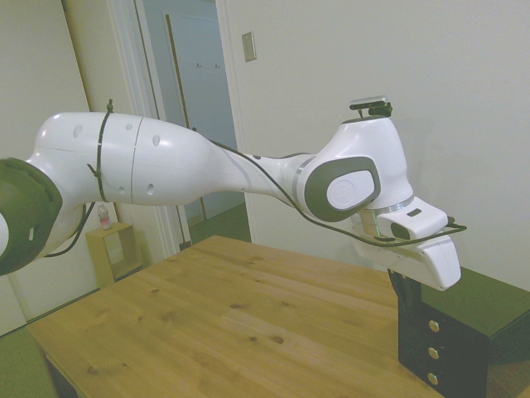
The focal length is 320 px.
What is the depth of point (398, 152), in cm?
45.6
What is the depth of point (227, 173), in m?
0.493
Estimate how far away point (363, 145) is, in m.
0.445
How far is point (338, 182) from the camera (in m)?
0.424
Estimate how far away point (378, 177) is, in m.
0.441
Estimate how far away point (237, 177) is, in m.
0.506
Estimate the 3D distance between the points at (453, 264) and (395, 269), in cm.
10.3
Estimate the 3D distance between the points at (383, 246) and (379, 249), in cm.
1.4
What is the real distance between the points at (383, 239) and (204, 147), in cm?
30.3
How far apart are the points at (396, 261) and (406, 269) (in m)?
0.020
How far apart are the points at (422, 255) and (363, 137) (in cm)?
18.4
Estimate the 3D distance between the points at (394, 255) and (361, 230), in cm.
7.7
